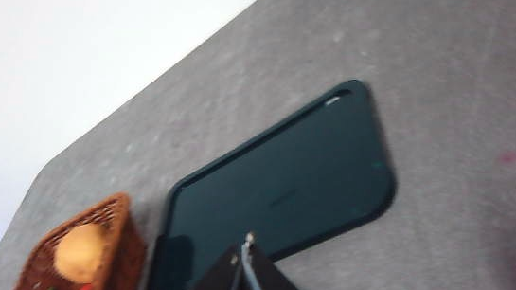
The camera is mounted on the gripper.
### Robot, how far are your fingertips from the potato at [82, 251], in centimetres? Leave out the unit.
37.7

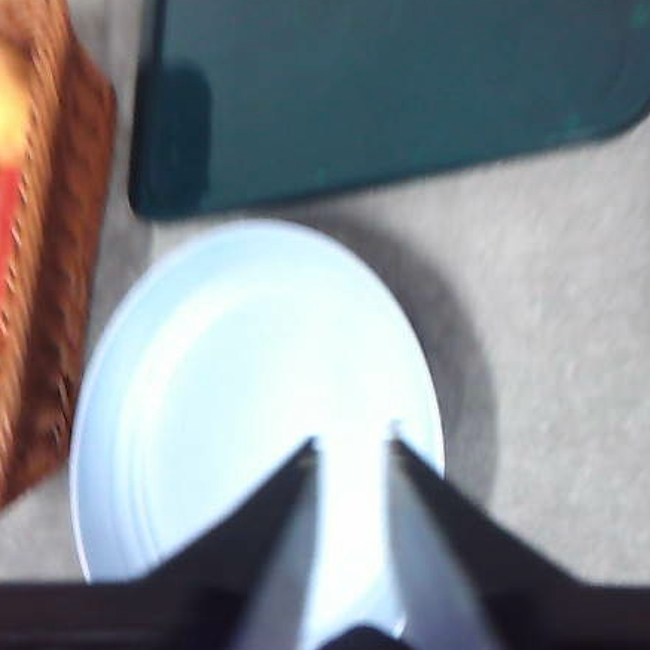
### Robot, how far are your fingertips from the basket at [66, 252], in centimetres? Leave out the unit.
26.6

